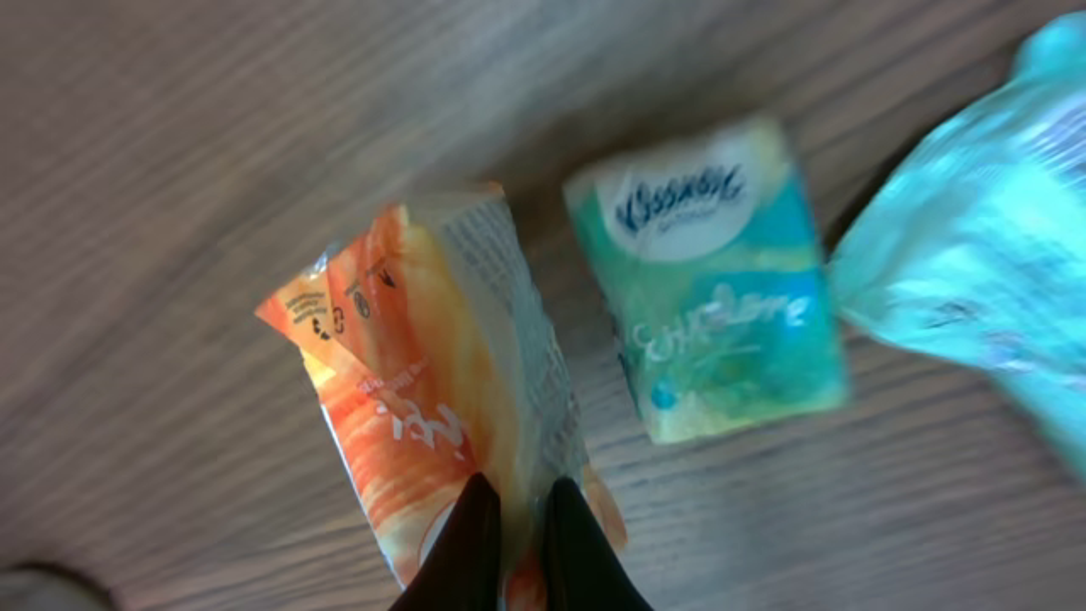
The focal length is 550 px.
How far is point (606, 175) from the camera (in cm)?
14.1
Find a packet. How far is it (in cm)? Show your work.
Pixel: (688, 211)
Edges: (614, 316), (820, 255)
Apparent span = sqrt((820 - 614)^2 + (316 - 255)^2) = 215 px
Real span ≈ 5.2 cm
Distance from the camera = focal length * real span / apparent span = 550 * 5.2 / 215 = 13.3 cm
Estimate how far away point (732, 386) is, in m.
0.141
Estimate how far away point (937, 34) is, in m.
0.133
